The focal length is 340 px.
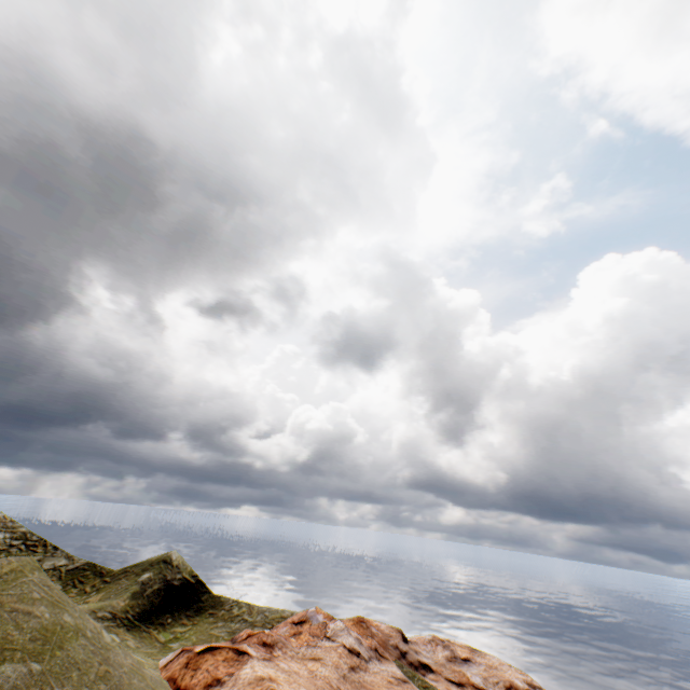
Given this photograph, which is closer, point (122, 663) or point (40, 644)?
point (40, 644)

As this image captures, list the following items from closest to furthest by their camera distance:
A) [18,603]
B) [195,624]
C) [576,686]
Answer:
[18,603], [195,624], [576,686]

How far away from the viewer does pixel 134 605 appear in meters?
27.2

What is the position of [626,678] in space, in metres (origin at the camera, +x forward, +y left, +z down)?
(68.06, -55.62, 65.83)

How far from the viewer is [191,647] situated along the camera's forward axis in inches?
781

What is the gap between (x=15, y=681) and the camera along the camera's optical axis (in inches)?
421

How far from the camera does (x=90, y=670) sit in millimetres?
12742

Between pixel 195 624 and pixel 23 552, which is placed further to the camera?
pixel 23 552

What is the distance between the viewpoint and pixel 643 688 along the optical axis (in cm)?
6481

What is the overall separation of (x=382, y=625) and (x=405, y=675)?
13.9ft

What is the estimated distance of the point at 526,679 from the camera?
3322 centimetres

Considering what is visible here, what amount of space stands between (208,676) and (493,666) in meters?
31.3

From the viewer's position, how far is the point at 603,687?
63000 mm

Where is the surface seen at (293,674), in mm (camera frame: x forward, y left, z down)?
(18031, 2677, 17214)

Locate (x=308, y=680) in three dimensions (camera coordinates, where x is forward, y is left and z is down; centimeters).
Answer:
(1817, 190, 1769)

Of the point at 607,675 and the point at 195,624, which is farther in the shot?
the point at 607,675

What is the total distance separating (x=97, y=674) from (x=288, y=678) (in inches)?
353

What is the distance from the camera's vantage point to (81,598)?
2919cm

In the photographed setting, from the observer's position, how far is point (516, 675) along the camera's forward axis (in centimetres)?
3338

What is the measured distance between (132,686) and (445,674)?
91.4 ft

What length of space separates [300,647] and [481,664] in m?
23.3

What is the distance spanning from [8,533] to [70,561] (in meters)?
7.12

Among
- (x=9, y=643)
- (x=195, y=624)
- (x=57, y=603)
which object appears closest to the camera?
(x=9, y=643)
